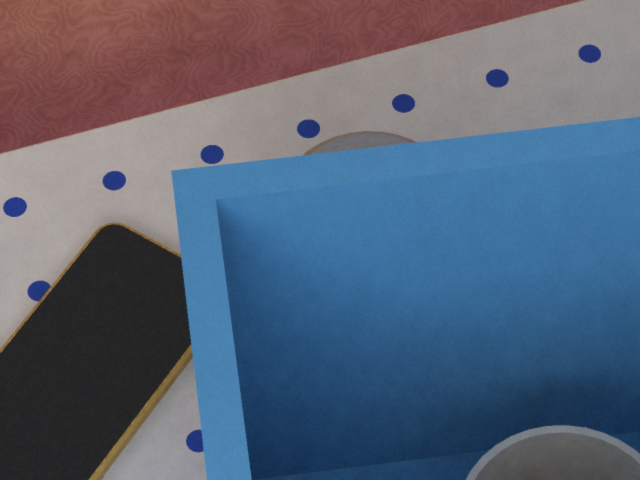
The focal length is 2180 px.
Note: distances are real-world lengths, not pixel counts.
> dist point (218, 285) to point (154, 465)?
227 mm
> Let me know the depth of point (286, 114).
1024 mm
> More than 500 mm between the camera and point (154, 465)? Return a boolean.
True
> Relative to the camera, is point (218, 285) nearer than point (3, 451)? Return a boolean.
True
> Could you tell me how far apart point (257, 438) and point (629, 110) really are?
260 mm
